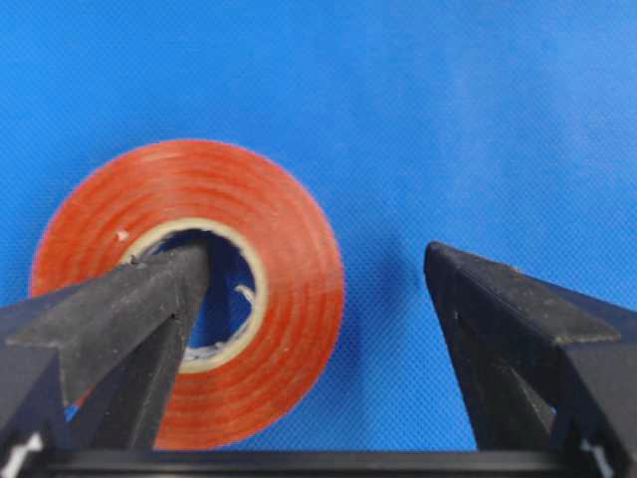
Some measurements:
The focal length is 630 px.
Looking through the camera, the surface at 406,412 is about 6.7 in away.
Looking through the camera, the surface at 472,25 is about 7.3 in away.
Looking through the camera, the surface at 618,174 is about 7.2 in away.
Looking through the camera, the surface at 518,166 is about 7.1 in away.
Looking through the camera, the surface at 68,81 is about 6.8 in away.
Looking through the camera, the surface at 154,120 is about 6.8 in away.
